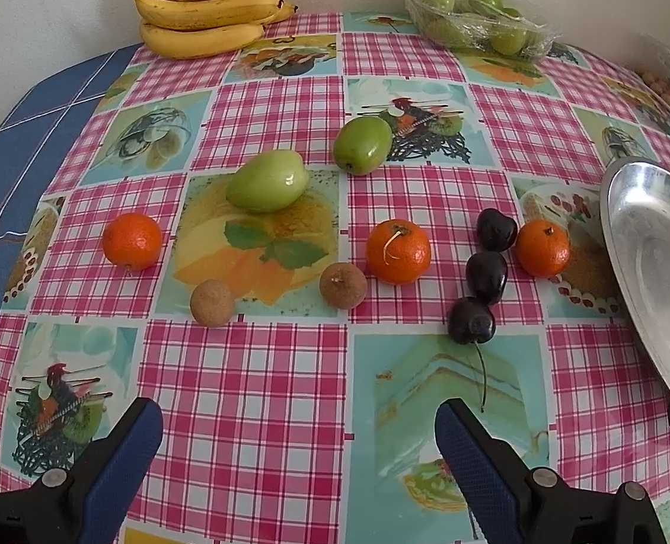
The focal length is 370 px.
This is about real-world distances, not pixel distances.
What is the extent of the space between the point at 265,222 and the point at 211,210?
4.3 centimetres

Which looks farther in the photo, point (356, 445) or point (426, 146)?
point (426, 146)

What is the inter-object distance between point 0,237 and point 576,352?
0.50 metres

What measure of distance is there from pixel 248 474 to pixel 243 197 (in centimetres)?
16.1

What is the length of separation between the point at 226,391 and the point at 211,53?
386mm

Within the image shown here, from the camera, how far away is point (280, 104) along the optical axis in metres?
0.30

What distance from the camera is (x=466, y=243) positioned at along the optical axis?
228mm

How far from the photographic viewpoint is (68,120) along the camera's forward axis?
0.34 m

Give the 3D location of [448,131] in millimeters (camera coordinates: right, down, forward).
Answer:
(97, -119, 281)

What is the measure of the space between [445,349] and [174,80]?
0.39m

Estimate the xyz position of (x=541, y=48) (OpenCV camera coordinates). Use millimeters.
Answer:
(259, -277, 332)

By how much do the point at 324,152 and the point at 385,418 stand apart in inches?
7.64

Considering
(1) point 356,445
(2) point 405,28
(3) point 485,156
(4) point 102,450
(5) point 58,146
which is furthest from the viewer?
(2) point 405,28

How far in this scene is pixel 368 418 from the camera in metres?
0.17

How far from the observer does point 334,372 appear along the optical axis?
189 mm

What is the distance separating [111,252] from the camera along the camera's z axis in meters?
0.20

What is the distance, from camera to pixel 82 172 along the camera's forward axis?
0.929 ft

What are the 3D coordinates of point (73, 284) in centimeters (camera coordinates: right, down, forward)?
(-19.3, 0.6, 22.1)

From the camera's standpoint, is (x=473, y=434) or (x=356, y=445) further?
(x=356, y=445)

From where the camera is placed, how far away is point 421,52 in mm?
354

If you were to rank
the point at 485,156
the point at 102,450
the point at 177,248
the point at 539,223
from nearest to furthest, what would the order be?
the point at 102,450
the point at 539,223
the point at 177,248
the point at 485,156

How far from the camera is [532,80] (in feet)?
1.07

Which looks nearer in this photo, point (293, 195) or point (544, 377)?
point (544, 377)
